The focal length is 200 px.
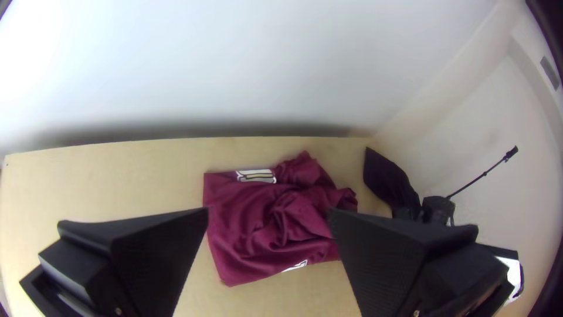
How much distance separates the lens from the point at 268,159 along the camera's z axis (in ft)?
1.489

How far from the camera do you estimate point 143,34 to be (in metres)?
0.261

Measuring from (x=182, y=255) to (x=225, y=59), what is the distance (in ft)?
1.317

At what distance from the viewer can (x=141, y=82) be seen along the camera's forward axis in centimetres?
34.6

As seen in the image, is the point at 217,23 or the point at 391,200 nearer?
the point at 217,23

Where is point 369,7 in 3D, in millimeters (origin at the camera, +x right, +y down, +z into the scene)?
(240, -363, 326)

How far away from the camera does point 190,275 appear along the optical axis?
26.5 centimetres

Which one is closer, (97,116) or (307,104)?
(97,116)

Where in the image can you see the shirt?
(264, 229)

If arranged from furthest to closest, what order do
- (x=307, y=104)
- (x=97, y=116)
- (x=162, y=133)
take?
(x=307, y=104) > (x=162, y=133) > (x=97, y=116)

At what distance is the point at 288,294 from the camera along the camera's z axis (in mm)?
308

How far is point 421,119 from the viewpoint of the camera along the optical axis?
1036 mm

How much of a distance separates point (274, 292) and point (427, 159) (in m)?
1.964

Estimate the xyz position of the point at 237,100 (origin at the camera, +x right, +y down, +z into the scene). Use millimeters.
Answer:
(-75, -159, 499)

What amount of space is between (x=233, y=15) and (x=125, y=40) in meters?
0.207

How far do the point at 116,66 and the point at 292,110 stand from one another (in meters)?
0.501

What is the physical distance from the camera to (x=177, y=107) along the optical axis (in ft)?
1.467

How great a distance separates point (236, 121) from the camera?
576 mm
